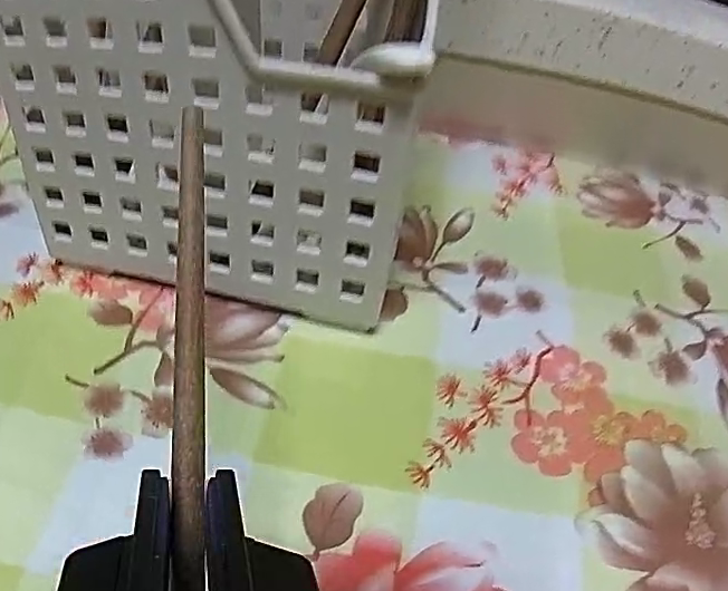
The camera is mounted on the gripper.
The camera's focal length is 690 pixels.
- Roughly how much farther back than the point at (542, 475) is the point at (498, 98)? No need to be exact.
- 5in
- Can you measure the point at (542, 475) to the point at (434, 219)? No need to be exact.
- 5in
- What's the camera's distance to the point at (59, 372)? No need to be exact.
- 9in
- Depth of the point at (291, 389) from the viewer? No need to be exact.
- 10in
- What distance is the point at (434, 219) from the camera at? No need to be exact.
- 13in
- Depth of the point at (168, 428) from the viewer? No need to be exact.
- 9in
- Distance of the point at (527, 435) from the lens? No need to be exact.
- 9in
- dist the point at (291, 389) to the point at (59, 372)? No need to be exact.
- 3in
